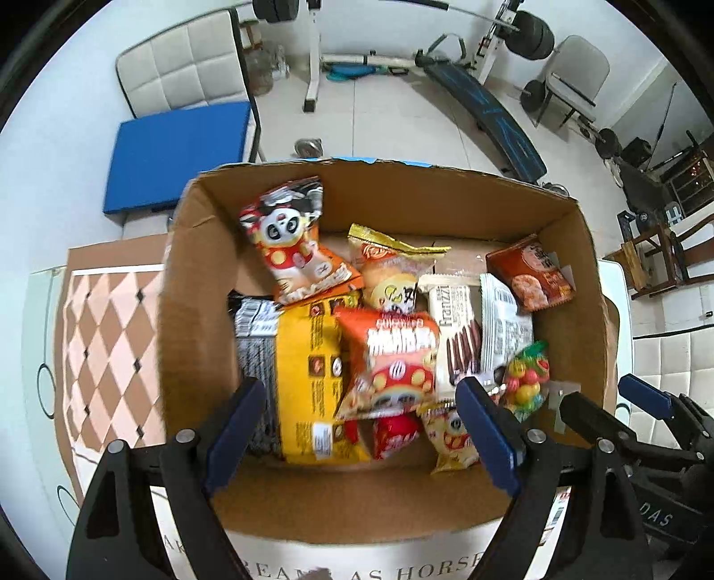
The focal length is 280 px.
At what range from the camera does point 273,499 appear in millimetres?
161

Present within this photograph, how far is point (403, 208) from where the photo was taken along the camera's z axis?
0.732ft

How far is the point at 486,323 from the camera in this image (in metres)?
0.213

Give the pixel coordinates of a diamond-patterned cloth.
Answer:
[103, 339]

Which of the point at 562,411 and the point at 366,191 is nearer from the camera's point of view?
the point at 562,411

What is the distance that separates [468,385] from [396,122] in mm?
1491

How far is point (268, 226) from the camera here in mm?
192

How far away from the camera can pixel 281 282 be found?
207mm

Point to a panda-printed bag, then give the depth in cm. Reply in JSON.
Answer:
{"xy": [290, 237], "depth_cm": 18.9}

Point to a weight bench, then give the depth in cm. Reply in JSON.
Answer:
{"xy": [491, 112], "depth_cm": 106.0}

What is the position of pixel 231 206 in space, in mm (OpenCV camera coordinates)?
(-108, -81, 203)

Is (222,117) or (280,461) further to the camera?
(222,117)

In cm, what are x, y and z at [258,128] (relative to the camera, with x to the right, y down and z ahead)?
(-31.4, -53.8, 68.0)

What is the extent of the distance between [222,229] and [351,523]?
0.254 metres

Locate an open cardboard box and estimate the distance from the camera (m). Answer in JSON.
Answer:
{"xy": [402, 196], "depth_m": 0.206}

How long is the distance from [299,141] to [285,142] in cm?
17.4

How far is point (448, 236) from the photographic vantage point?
0.895ft

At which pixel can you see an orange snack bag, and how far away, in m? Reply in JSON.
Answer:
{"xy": [388, 357], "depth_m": 0.168}

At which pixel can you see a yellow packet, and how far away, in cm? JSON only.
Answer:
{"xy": [308, 379], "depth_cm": 19.9}

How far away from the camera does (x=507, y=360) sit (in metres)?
0.208

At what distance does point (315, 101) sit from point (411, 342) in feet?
5.115

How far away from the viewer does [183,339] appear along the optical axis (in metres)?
0.162

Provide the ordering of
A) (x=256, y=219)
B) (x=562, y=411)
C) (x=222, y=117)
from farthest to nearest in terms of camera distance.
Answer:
(x=222, y=117)
(x=256, y=219)
(x=562, y=411)
